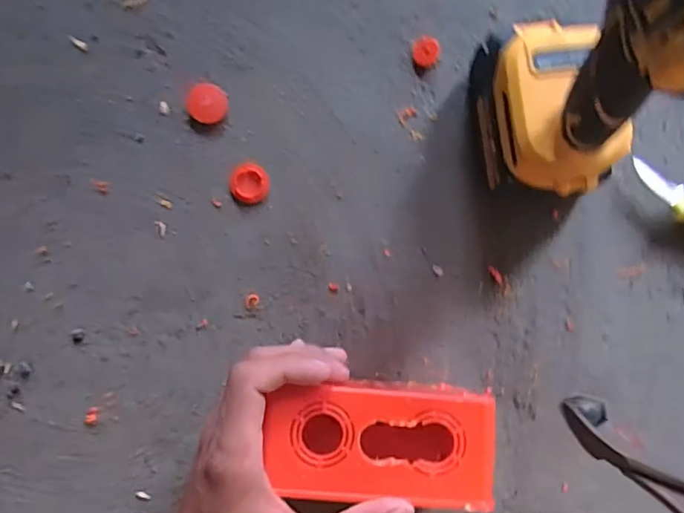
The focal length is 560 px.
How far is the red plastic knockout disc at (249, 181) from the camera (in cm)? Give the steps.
Edges: (249, 162), (249, 205)
Physical size ≈ 3.1 cm
Size in the image = 205 - 162 = 43 px
Depth = focal length * physical size / size in the image = 560 * 3.1 / 43 = 40.4 cm
